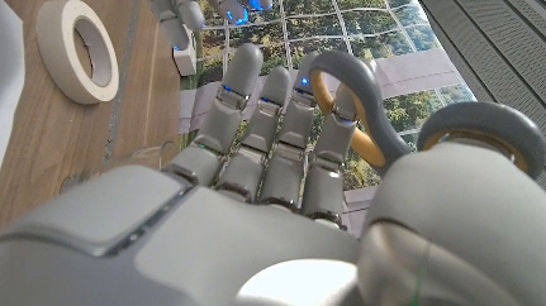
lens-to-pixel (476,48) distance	1475mm
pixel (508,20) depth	1248mm
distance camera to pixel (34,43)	335mm
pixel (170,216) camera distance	69mm
